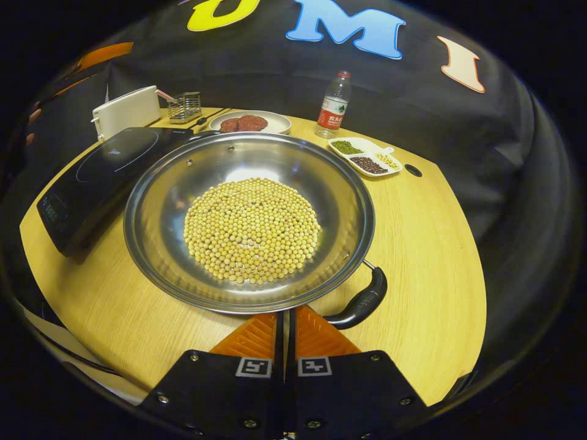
I want the one farther from the camera, point (306, 228) or point (298, 319).
=> Point (306, 228) is more distant.
Point (299, 331) or point (251, 91), which one's closer?
=> Pretty sure it's point (299, 331).
Is point (336, 135) less than 80 centimeters from the camera? Write 1 for yes and 0 for no.
=> 1
From the camera's point of view, is point (420, 140) more than 100 centimeters away? Write 1 for yes and 0 for no.
=> 0
How far away does point (400, 159) sit from the point where this was shot? [cm]
=> Estimated at 48.4 centimeters.
Calculate the distance from point (420, 140) to point (251, 91). [cm]
=> ~59.5 centimeters
